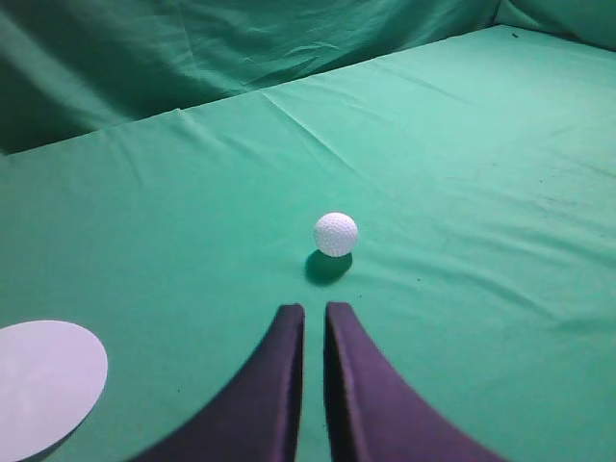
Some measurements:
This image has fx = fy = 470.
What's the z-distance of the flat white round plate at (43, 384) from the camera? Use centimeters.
33.7 cm.
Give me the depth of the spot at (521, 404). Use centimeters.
30.8 cm.
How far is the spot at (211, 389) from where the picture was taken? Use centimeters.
33.0 cm.
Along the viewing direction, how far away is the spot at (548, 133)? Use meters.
0.585 m.
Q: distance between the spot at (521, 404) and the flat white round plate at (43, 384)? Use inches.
12.8 in.
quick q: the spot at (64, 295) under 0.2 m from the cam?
No.
